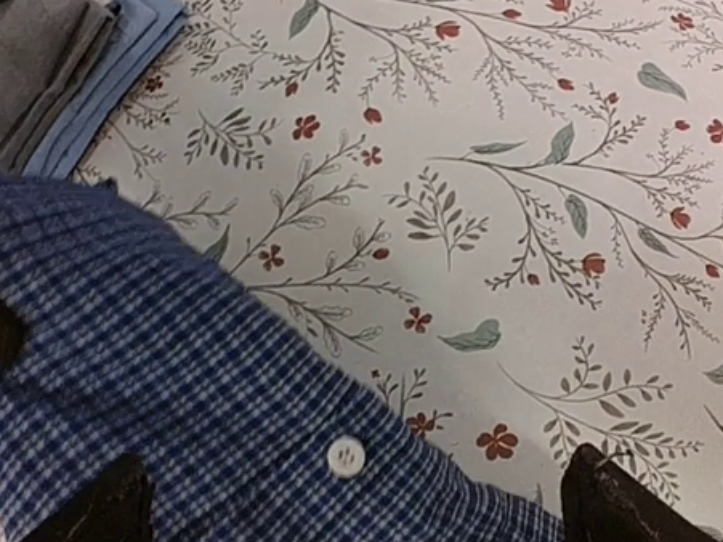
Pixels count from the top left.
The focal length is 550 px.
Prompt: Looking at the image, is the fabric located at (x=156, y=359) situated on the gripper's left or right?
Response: Left

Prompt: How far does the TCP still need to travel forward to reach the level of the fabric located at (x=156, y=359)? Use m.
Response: 0.062 m

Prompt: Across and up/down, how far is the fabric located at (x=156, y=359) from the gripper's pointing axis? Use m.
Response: Left: 0.061 m, down: 0.025 m

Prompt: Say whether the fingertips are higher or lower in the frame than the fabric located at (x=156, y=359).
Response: Lower

